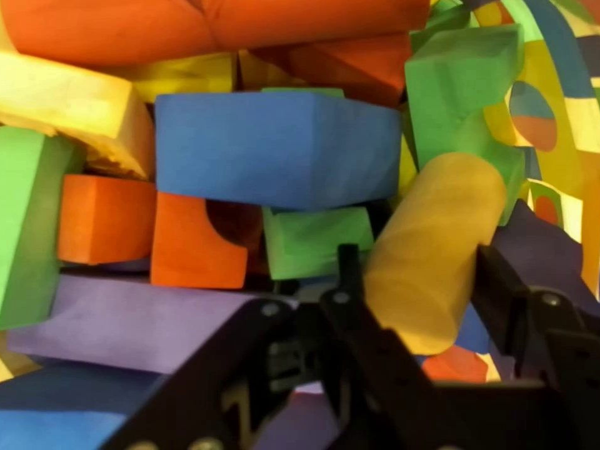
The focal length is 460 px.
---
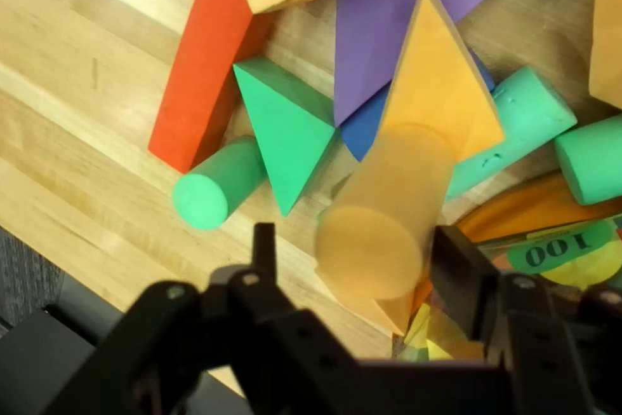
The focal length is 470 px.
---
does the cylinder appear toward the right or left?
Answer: left
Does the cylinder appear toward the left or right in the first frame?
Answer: right
